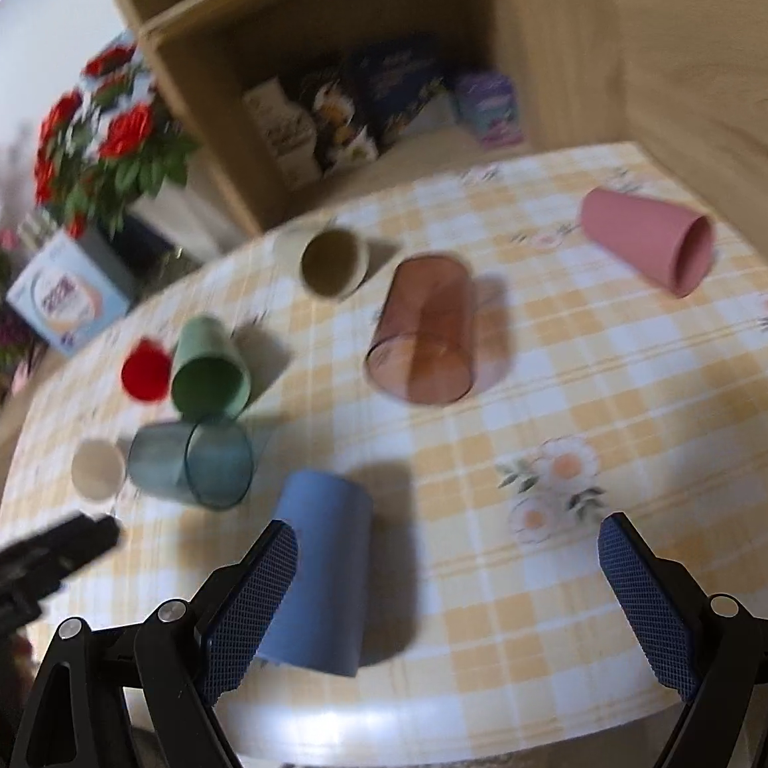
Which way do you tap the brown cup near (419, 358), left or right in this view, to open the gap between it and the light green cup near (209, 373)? Right
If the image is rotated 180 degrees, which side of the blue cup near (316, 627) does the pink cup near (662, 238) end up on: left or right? Left
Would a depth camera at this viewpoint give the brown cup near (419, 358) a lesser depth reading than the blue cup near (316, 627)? No
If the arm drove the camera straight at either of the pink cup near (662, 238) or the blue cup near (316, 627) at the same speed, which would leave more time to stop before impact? The pink cup
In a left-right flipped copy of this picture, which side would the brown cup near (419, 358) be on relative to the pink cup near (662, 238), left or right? Right
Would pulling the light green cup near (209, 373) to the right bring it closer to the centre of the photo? Yes
